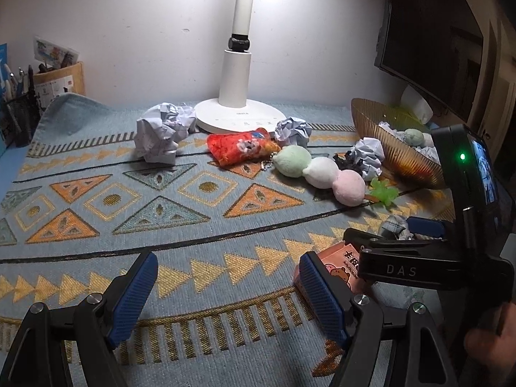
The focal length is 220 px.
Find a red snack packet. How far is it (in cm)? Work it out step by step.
Position in the image: (229, 149)
Edges: (211, 152), (270, 138)
Size in pixels = sqrt((270 - 211)**2 + (152 - 138)**2) = 61 px
True size ~ 7.4 cm
Distance = focal length * true size / size in pixels = 220 * 7.4 / 61 = 26.7 cm
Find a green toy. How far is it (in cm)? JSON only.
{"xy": [386, 193], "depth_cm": 22.2}
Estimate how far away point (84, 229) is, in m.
0.167
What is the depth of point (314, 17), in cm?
33.2
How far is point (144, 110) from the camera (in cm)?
36.9
